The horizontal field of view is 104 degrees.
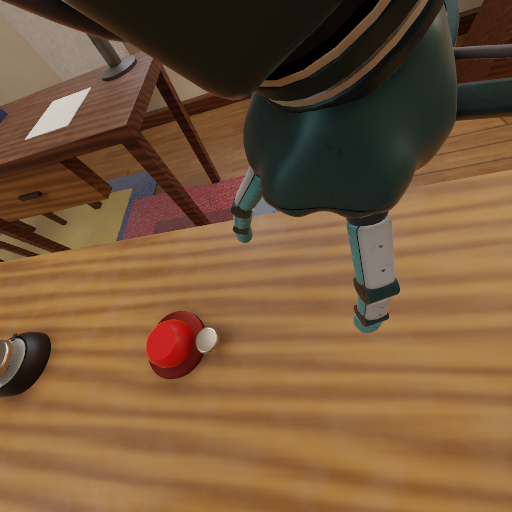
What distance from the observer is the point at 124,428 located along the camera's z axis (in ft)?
1.065

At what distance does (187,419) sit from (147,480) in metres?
0.090

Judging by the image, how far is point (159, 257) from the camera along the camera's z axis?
460 mm

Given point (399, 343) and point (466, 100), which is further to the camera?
point (399, 343)

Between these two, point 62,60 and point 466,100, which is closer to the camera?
point 466,100

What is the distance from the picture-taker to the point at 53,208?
1024 mm

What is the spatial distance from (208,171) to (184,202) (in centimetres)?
58.1

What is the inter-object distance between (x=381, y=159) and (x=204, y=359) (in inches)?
14.52

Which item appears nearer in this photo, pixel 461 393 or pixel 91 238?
pixel 461 393

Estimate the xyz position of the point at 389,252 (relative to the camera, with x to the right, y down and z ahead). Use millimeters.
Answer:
(70, -2, 104)

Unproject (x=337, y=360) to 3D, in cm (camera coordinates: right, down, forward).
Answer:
(12.2, 15.6, 29.6)

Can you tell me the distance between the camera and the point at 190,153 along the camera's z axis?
1.869 m

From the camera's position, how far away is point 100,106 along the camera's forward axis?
0.771 metres

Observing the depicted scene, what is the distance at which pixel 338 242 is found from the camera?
1.224ft

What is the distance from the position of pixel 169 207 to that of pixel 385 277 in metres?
1.719

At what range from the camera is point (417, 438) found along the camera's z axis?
24.3cm

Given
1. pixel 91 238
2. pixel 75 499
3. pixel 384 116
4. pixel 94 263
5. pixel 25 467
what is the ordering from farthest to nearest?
pixel 91 238, pixel 94 263, pixel 25 467, pixel 75 499, pixel 384 116

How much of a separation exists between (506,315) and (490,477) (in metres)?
0.191

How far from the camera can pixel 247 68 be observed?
0.133 feet

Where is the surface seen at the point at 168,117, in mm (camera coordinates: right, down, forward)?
(-955, -1511, 2159)

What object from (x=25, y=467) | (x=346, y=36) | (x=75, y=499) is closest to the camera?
(x=346, y=36)

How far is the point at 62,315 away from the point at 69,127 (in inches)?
29.33

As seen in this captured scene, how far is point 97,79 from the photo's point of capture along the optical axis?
917mm
